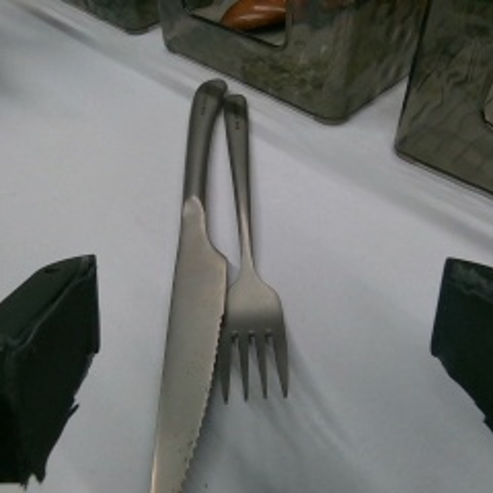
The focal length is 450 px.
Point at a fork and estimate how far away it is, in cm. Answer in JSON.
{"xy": [253, 323], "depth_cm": 15.5}
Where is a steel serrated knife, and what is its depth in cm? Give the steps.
Position in the image: (202, 263)
Edges: (174, 285), (225, 290)
Span in pixels = √((225 - 174)² + (290 - 285)²) = 51 px
True span ≈ 1.9 cm
Depth = focal length · true span / span in pixels = 450 · 1.9 / 51 = 16.8 cm
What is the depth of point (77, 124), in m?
0.256
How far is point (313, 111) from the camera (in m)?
0.236
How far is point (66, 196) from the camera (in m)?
0.215
